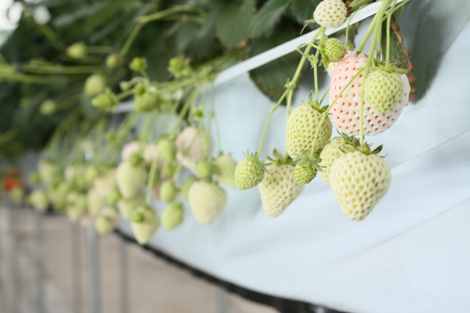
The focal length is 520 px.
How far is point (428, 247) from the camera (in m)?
0.375
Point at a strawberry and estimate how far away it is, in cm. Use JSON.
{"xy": [353, 98], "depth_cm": 26.3}
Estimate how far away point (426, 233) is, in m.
0.377
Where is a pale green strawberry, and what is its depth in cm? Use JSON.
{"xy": [306, 129], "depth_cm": 27.2}
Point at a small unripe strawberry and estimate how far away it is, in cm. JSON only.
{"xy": [383, 90], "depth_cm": 23.6}
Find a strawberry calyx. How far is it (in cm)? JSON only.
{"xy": [359, 147], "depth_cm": 26.0}
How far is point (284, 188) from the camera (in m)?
0.327
